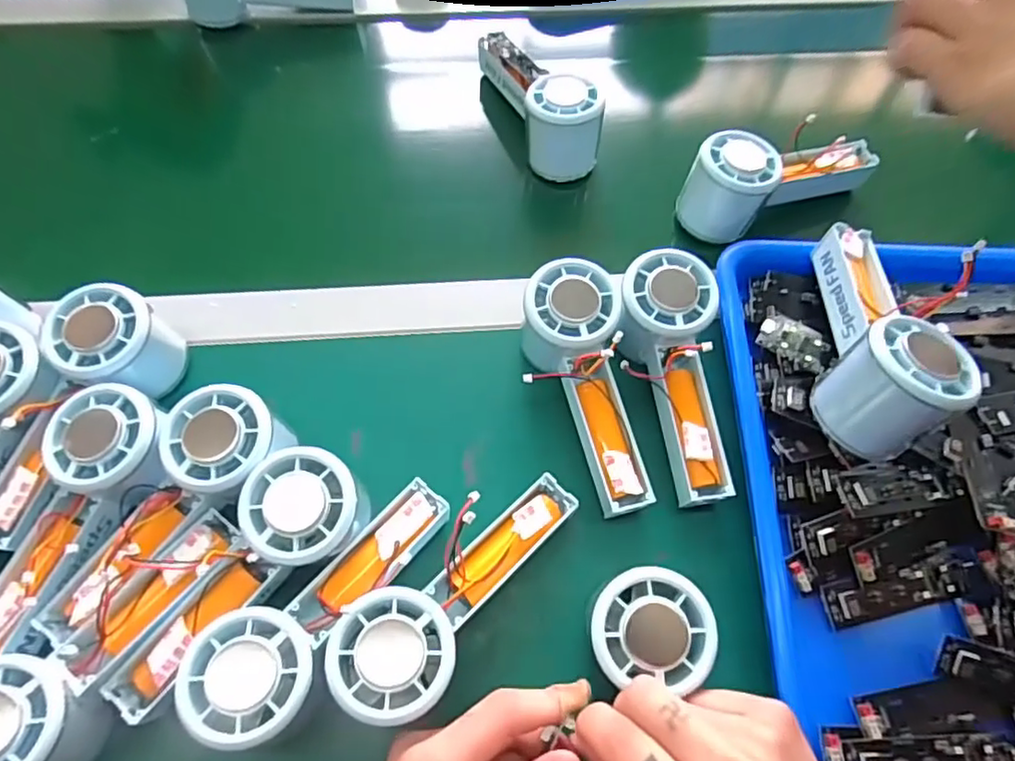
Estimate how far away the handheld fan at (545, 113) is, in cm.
49.5
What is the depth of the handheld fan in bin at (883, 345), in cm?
35.2
